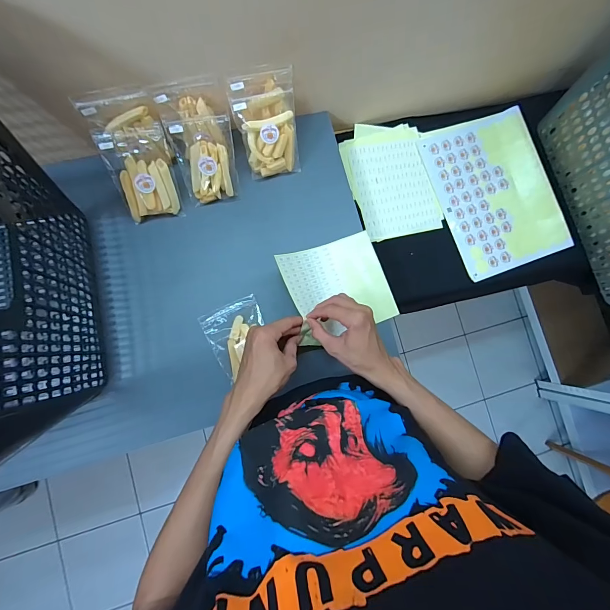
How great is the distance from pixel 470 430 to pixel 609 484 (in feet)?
4.26

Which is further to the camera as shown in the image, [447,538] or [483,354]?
[483,354]

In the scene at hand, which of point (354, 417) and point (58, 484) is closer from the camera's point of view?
point (354, 417)

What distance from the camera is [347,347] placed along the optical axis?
47.1 centimetres

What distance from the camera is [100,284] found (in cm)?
57.9

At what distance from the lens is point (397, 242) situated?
26.86 inches

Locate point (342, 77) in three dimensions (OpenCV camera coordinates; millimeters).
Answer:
(85, -501, 719)

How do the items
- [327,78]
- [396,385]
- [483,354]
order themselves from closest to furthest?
[396,385] → [327,78] → [483,354]

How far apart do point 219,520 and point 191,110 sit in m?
0.54

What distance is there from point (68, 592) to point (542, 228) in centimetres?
202.3

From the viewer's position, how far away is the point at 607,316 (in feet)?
4.48

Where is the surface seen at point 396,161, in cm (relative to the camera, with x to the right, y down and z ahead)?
(19.6, -30.6, 69.2)

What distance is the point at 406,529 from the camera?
10.19 inches

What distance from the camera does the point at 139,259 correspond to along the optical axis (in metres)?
0.59

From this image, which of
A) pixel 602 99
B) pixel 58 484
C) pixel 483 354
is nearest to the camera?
pixel 602 99

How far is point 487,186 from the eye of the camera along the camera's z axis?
69.7 cm

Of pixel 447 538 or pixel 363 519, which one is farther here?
pixel 363 519

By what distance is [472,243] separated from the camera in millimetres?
685

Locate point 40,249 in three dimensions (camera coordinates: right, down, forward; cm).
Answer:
(-29.9, -6.4, 39.9)

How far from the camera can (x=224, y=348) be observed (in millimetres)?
568

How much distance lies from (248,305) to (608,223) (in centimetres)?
70.3

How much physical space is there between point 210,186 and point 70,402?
1.228ft

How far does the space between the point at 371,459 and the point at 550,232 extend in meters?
0.64
